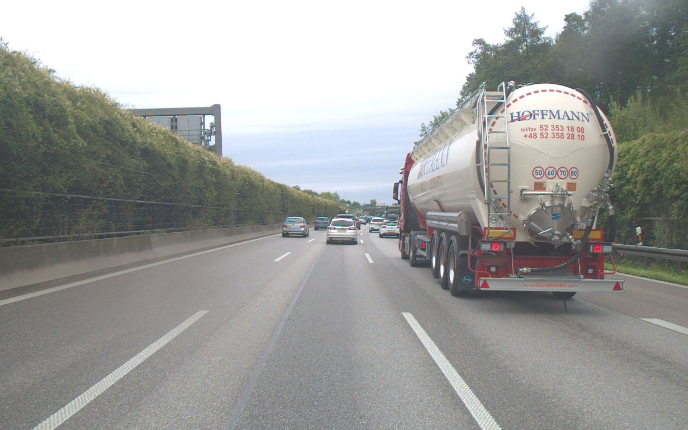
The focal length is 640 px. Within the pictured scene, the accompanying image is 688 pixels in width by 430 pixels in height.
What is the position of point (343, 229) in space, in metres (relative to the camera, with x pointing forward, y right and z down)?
(36.12, -0.02, 0.77)

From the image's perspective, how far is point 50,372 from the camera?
631cm

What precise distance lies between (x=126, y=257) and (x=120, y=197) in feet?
8.36

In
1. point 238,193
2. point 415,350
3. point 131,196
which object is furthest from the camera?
point 238,193

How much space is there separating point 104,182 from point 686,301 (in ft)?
52.0

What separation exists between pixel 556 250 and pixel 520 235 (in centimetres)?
264

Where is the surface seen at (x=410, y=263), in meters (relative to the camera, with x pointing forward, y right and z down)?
(21.82, 2.27, 1.59)

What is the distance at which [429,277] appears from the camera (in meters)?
16.8

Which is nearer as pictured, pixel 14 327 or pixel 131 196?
pixel 14 327

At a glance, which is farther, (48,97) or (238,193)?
(238,193)

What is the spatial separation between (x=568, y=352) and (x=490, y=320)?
2.32 m

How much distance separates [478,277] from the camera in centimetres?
993

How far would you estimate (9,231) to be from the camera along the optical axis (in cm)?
1354

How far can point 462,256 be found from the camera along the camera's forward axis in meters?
12.4

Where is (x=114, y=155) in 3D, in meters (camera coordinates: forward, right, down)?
(19.18, -6.81, -1.69)

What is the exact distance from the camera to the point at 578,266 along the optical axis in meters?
10.3

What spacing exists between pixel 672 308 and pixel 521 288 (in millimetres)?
3629

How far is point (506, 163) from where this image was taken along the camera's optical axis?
9.87 meters

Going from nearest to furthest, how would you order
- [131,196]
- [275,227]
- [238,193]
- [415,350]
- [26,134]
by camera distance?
[415,350] < [26,134] < [131,196] < [238,193] < [275,227]

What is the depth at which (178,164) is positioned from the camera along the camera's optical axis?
26.1 m

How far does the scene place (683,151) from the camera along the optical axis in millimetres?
20405

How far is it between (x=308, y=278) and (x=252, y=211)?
31980mm

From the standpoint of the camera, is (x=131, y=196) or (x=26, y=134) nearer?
(x=26, y=134)
